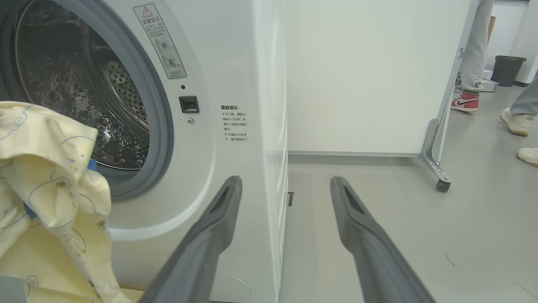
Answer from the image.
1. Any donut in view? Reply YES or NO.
NO
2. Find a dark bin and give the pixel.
(508, 70)
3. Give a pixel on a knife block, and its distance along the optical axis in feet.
not in frame
